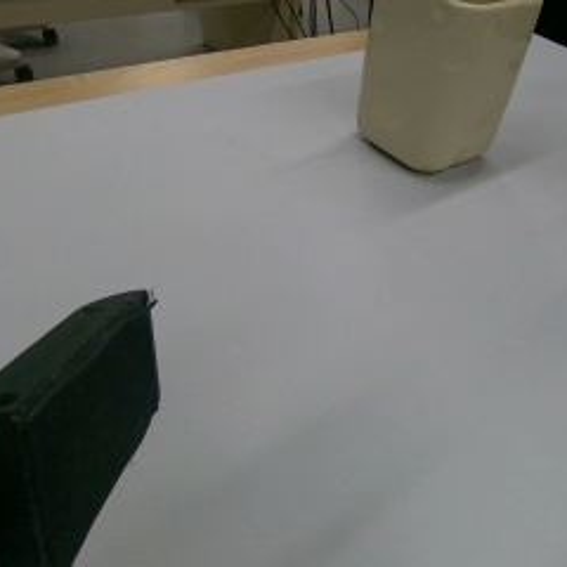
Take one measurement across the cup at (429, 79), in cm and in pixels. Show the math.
Real size: about 9.7 cm
Edges: (362, 70), (512, 91)
Size in the image = sqrt((512 - 362)^2 + (91 - 70)^2) = 151 px
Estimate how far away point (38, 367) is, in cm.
6.7
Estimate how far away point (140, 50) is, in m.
1.904
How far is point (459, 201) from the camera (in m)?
0.329
